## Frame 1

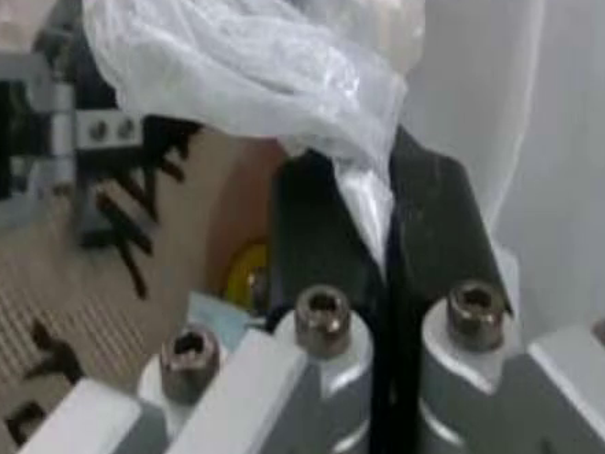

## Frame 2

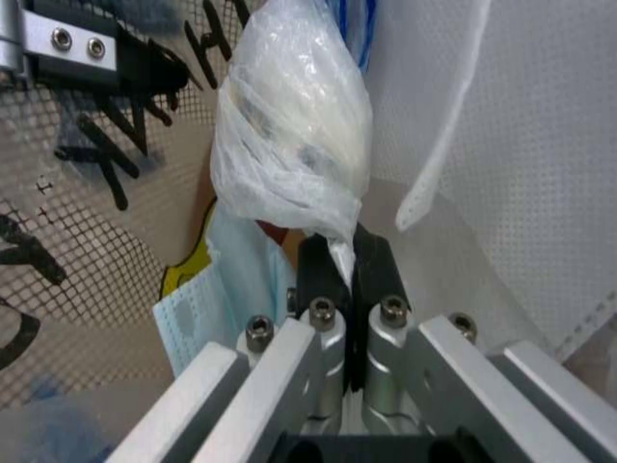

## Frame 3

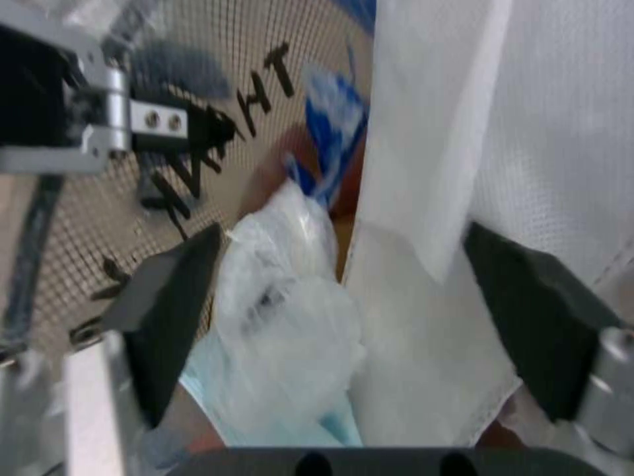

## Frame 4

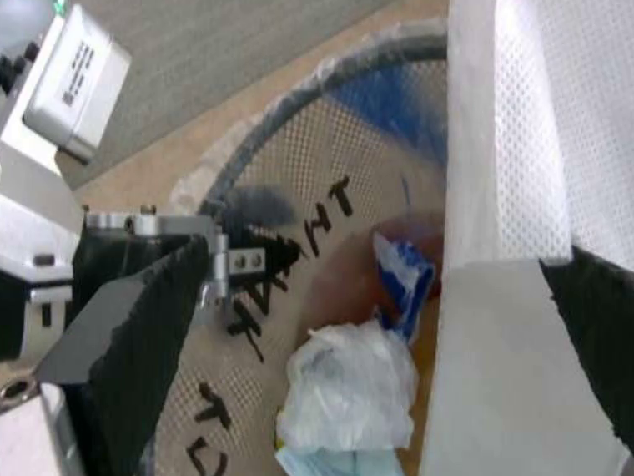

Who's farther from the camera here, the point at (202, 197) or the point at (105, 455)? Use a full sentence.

Comparing the point at (105, 455) and the point at (202, 197), the more distant object is the point at (202, 197).

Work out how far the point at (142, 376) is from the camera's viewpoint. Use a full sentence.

The scene depth at the point at (142, 376) is 9.0 centimeters.

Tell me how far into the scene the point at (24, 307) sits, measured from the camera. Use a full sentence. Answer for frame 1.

The z-distance from the camera to the point at (24, 307) is 22.0 centimeters.

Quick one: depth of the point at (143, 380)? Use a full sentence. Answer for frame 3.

The range from the camera to the point at (143, 380) is 7.8 centimeters.

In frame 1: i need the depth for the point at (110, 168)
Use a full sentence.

Relative to the camera, the point at (110, 168) sits at a depth of 23.3 centimeters.

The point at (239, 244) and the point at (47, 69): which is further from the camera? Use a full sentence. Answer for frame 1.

As for the point at (239, 244) and the point at (47, 69), the farther away is the point at (239, 244).

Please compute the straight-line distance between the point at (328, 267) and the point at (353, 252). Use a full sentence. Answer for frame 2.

As the crow flies, the point at (328, 267) to the point at (353, 252) is 0.9 centimeters.

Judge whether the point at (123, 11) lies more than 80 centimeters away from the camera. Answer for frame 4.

yes

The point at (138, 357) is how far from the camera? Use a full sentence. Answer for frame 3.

The z-distance from the camera to the point at (138, 357) is 7.6 centimeters.

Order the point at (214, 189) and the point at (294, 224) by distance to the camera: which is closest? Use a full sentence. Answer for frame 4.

For the point at (214, 189) versus the point at (294, 224), closer to the camera is the point at (214, 189).

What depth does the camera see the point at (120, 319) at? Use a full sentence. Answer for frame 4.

From where the picture was taken, the point at (120, 319) is about 8.7 centimeters away.

